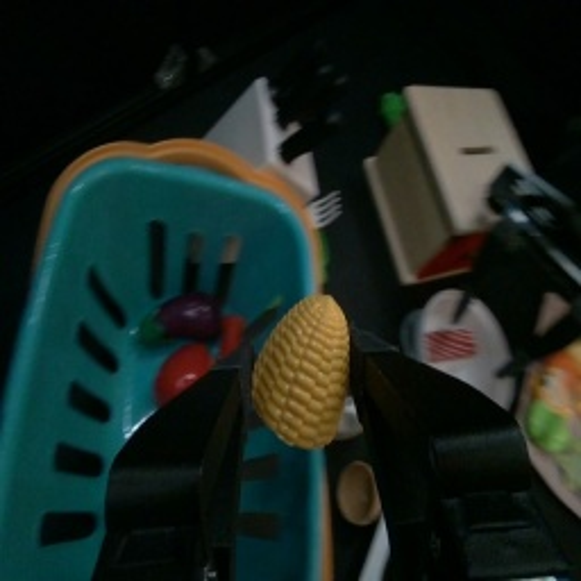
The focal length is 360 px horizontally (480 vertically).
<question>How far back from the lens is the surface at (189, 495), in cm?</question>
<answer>around 6.9 centimeters</answer>
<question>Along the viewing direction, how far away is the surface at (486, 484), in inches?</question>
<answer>around 2.8 inches</answer>
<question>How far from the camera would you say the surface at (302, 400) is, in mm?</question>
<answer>around 120 millimeters</answer>
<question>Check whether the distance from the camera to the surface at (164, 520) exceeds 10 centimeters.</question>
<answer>no</answer>
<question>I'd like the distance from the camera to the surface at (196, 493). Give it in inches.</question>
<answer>around 2.7 inches</answer>
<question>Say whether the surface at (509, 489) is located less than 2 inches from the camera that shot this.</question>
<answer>no</answer>
